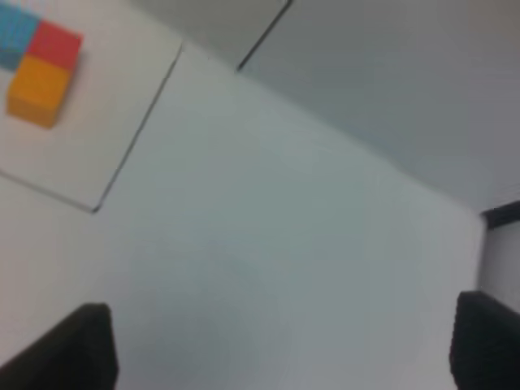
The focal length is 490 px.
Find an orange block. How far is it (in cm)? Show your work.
Position in the image: (38, 87)
Edges: (27, 119), (47, 63)
Apparent size = sqrt((47 - 27)^2 + (119 - 63)^2) = 59 px
Real size ≈ 5.7 cm
Distance from the camera = focal length * real size / apparent size = 490 * 5.7 / 59 = 47.3 cm
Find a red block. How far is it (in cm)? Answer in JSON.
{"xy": [54, 45], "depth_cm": 48.2}
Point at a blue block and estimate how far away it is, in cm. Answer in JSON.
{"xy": [19, 24], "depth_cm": 47.2}
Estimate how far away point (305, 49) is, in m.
0.555
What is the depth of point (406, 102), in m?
0.582
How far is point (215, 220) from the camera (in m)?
0.543
